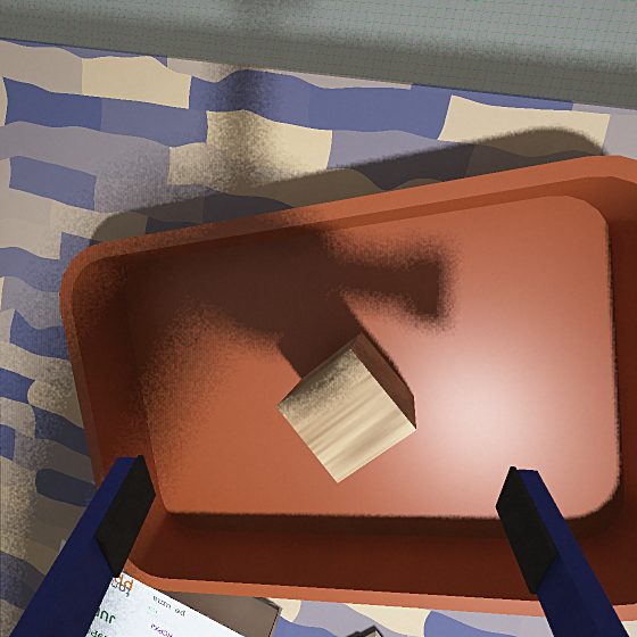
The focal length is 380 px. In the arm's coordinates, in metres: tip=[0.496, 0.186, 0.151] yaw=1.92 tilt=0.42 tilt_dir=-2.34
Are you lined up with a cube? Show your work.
Cube: pixel (350, 408)
Where the gripper would land: (353, 402)
Error right in the picture ≈ -0.001 m
Error up in the picture ≈ -0.003 m
Picture right, in the arm's axes = (cos(yaw), sin(yaw)) = (cos(1.92), sin(1.92)) = (-0.342, 0.940)
Picture up, in the arm's axes = (-sin(yaw), cos(yaw)) = (-0.940, -0.342)
Move = error right × picture right + error up × picture up = -0.001 × (-0.342, 0.940) + (-0.003) × (-0.940, -0.342) = (0.003, 0.000) m
New position = tip + move = (0.496, 0.186) + (0.003, 0.000) = (0.499, 0.186) m
Length of the move = √(0.003² + 0.000²) = 0.003 m
Lined up (within 0.02 m)? 0.003 < 0.02, so yes
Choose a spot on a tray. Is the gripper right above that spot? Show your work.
Tray: pixel (452, 325)
Where the gripper would land: (353, 402)
Error right in the picture ≈ 0.047 m
Error up in the picture ≈ 0.033 m
Picture right, in the arm's axes = (cos(yaw), sin(yaw)) = (cos(1.92), sin(1.92)) = (-0.342, 0.940)
Picture up, in the arm's axes = (-sin(yaw), cos(yaw)) = (-0.940, -0.342)
Move = error right × picture right + error up × picture up = 0.047 × (-0.342, 0.940) + 0.033 × (-0.940, -0.342) = (-0.047, 0.033) m
New position = tip + move = (0.496, 0.186) + (-0.047, 0.033) = (0.449, 0.219) m
Length of the move = √((-0.047)² + 0.033²) = 0.057 m
Lined up (within 0.02 m)? 0.057 ≥ 0.02, so no
